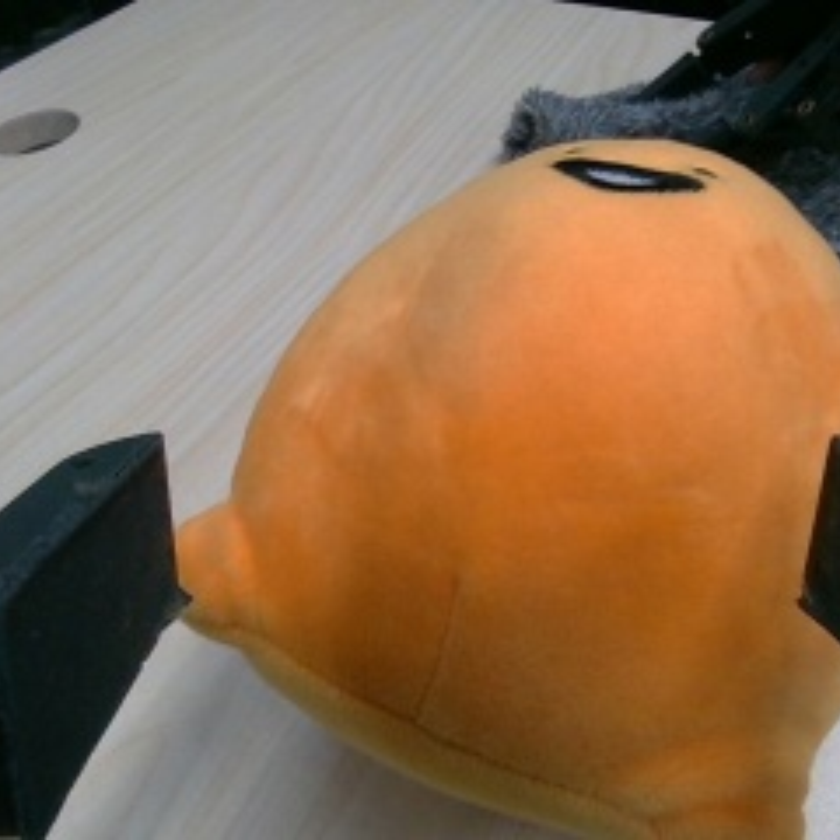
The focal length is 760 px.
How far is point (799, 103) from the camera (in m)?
0.259
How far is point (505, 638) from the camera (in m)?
0.093
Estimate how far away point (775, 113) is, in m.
0.261
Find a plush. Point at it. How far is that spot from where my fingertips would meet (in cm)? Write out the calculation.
Where the fingertips would meet: at (488, 470), depth ≈ 11.4 cm
Plush: at (558, 491), depth ≈ 9.2 cm
Forward = object depth − fingertip depth = 9.2 − 11.4 = -2.2 cm
Right of the fingertips ≈ 0.7 cm
Down from the fingertips ≈ 0.1 cm
Straight-line distance = √(forward² + right² + down²) = √((-2.2)² + 0.7² + 0.1²) = 2.3 cm
